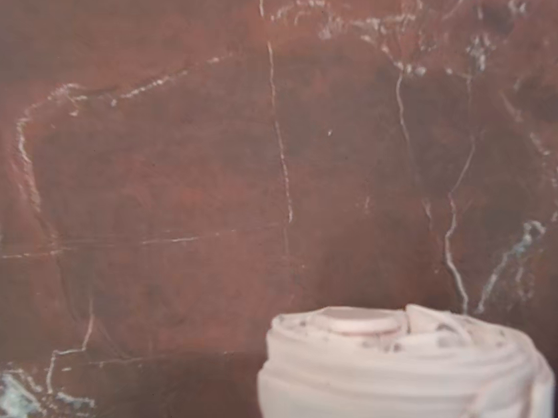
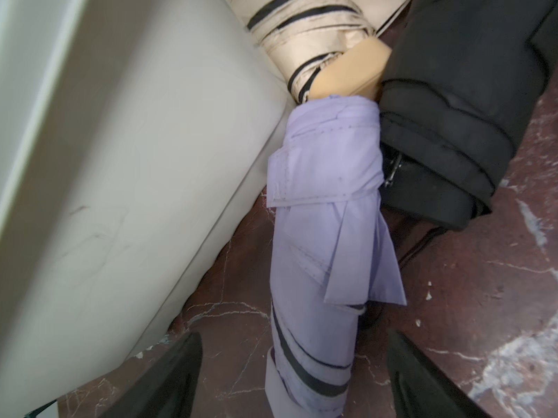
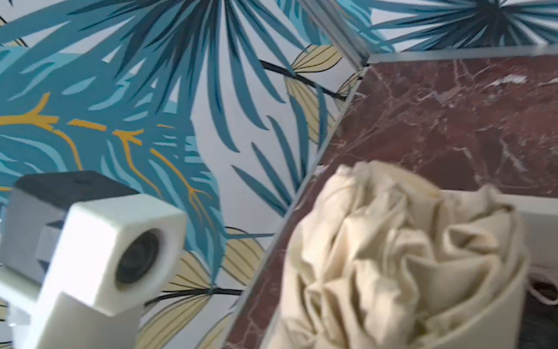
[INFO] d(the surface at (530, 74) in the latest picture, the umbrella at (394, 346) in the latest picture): 52cm.
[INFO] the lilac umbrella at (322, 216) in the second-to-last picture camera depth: 10cm.
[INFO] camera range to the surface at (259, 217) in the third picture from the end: 13cm.
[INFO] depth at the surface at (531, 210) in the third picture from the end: 11cm.
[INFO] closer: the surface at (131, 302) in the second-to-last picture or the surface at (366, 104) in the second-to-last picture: The surface at (366, 104) in the second-to-last picture.
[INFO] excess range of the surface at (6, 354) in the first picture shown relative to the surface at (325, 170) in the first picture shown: 3cm.
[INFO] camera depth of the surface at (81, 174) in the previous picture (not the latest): 8cm.
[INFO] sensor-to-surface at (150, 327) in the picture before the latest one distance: 19cm.
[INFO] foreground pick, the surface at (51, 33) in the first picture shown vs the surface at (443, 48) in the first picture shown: The surface at (443, 48) in the first picture shown.
